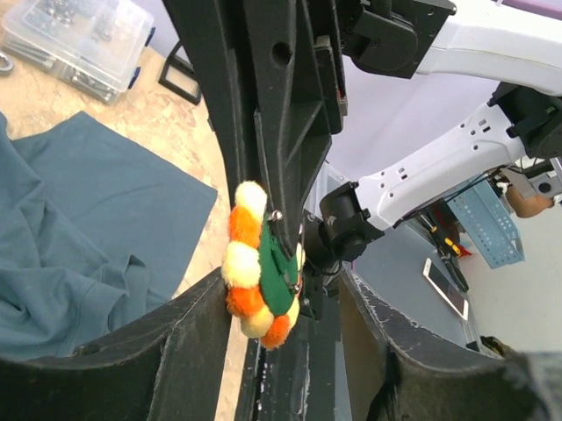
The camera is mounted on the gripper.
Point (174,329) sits 3 inches from the camera.
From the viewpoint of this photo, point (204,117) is 25 inches away.
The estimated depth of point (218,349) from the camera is 5 inches.
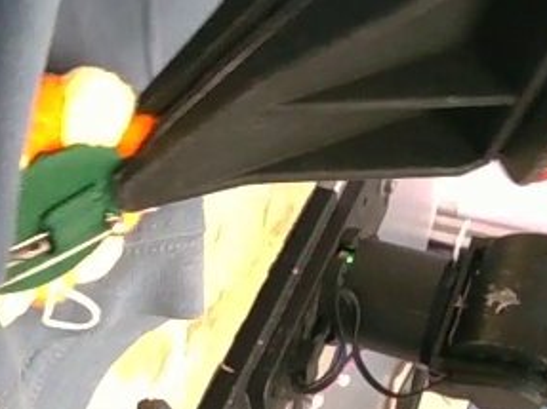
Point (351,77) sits 7 inches from the camera.
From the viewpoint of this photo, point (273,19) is 6 inches away.
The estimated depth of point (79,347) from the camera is 9 inches.
